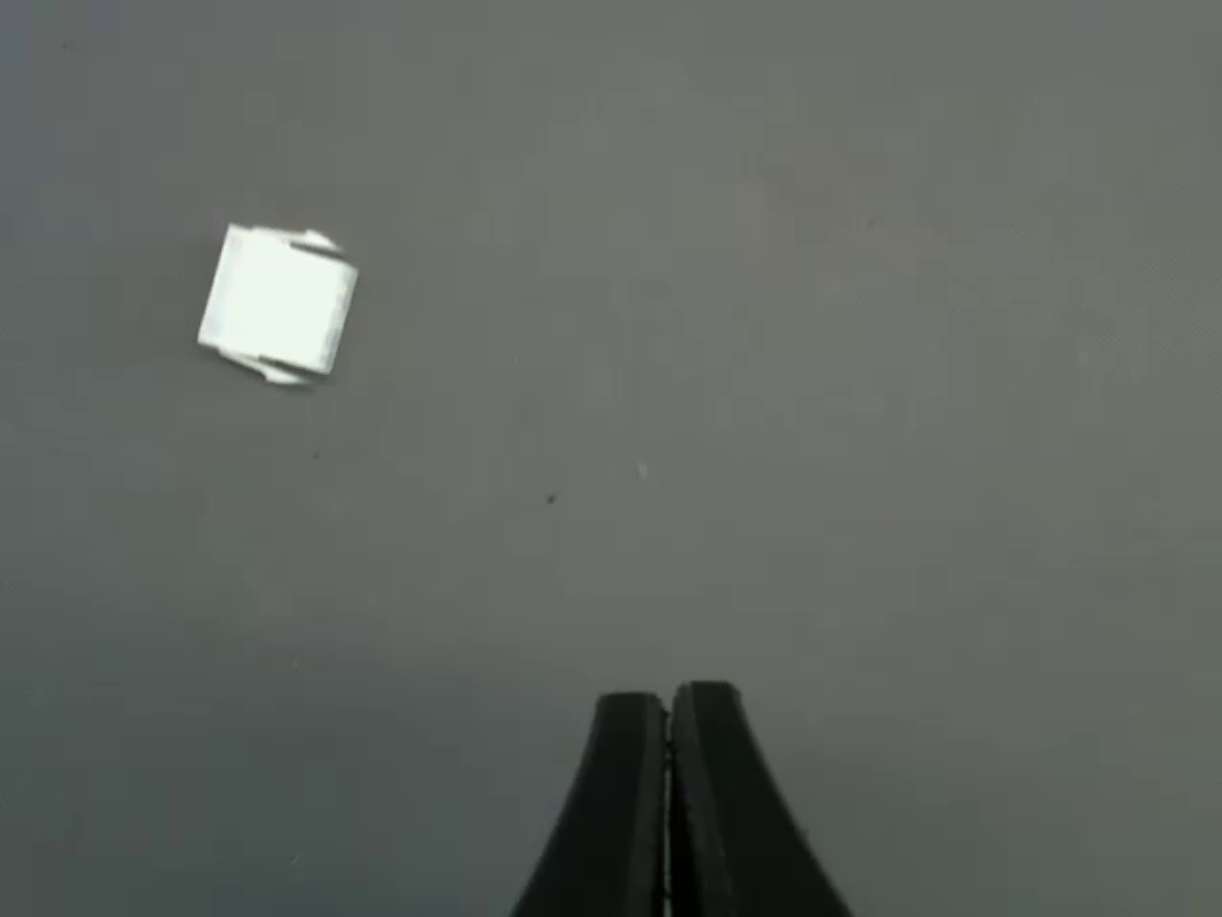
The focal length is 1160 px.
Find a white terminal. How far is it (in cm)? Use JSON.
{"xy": [279, 306], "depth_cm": 23.5}
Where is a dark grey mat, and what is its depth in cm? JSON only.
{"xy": [860, 383], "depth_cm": 24.1}
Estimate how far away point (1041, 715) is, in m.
0.241
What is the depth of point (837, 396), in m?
0.242
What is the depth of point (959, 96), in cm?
24.1
